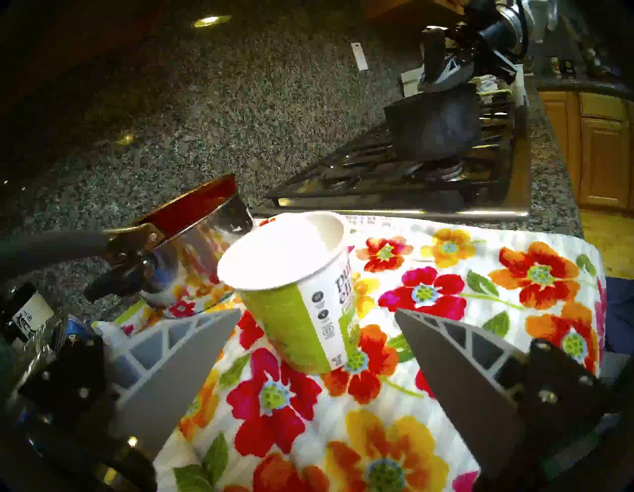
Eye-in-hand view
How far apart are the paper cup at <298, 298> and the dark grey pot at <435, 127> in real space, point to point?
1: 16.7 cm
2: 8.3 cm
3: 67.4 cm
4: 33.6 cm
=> 4
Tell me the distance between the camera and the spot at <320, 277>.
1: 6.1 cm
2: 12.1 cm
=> 2
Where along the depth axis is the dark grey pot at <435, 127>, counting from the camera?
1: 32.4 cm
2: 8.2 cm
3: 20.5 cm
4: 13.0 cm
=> 1
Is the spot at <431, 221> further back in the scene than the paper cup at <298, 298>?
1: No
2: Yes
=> 2
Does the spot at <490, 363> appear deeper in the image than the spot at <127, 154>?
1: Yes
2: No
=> 2
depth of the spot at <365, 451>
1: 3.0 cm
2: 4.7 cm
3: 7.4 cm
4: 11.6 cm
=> 4
